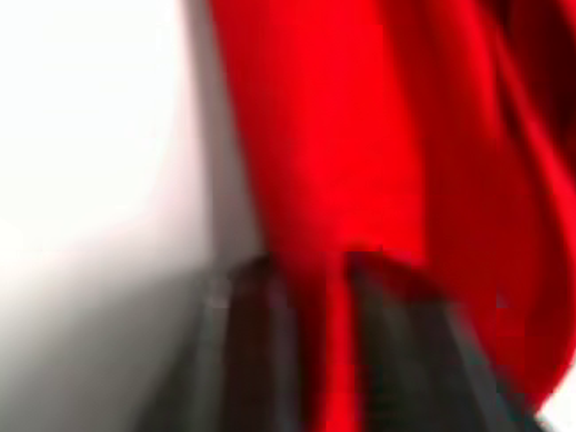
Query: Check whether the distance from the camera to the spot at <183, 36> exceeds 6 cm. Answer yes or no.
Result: yes
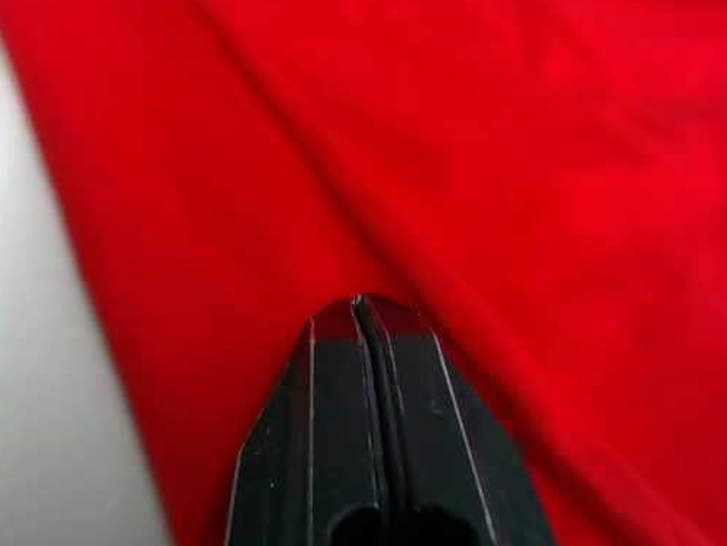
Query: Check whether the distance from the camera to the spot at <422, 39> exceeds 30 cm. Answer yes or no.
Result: no
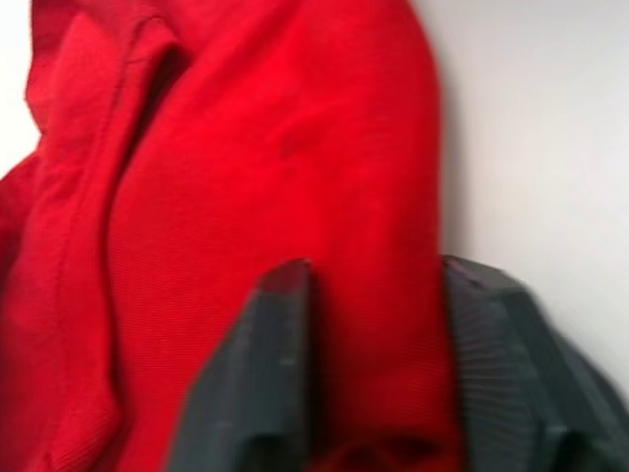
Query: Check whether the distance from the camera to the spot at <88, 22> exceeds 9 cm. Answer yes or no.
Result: yes
